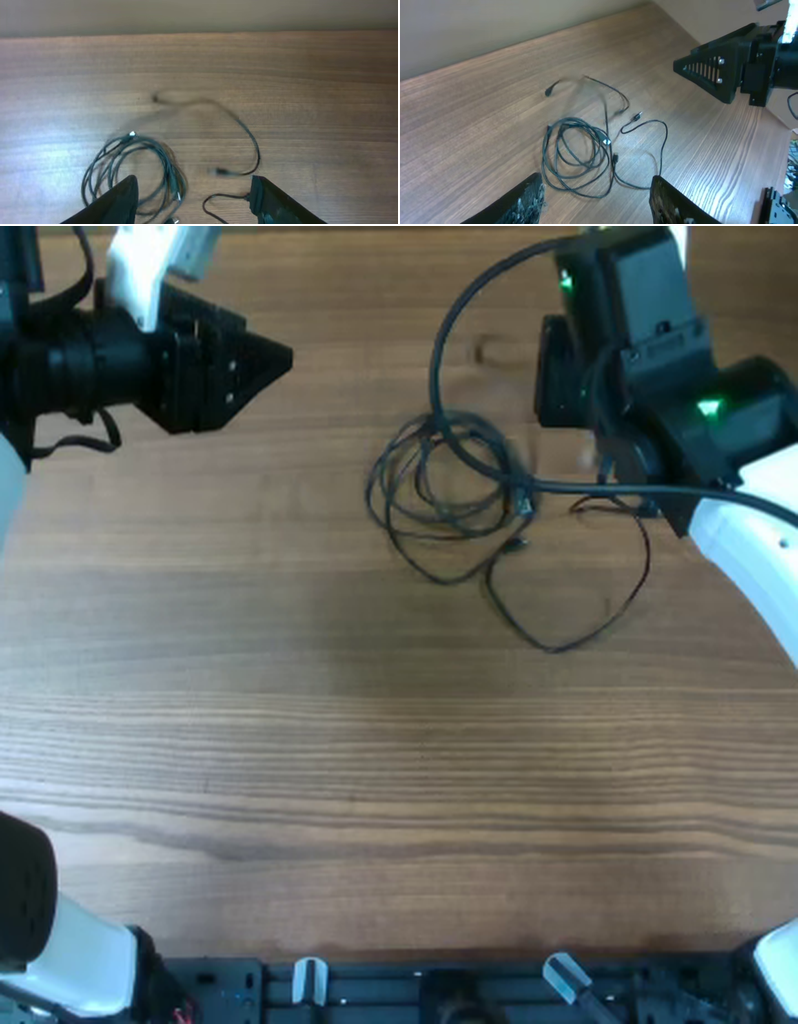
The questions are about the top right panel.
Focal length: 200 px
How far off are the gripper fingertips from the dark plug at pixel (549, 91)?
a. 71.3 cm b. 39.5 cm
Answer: b.
